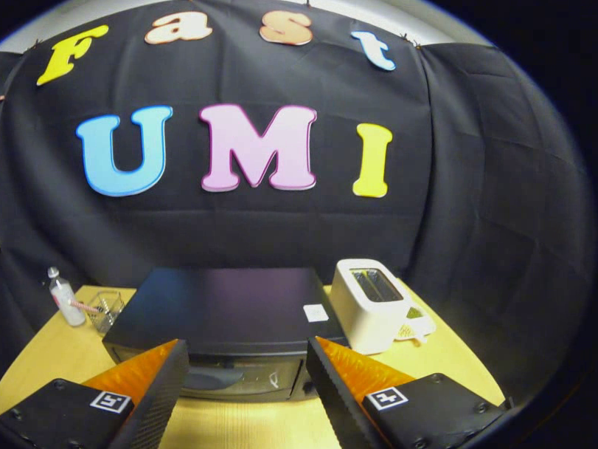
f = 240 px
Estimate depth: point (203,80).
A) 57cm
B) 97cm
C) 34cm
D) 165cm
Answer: A) 57cm
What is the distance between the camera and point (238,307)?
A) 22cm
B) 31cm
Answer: B) 31cm
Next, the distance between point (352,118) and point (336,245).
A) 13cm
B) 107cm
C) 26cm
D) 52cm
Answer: D) 52cm
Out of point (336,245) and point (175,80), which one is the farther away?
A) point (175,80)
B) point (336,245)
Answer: B) point (336,245)
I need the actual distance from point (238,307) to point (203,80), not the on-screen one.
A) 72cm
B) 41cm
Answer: A) 72cm
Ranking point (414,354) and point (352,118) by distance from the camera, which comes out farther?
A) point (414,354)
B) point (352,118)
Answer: B) point (352,118)
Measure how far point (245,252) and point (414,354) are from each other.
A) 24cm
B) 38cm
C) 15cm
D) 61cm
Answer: D) 61cm
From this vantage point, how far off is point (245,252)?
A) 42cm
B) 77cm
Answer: B) 77cm
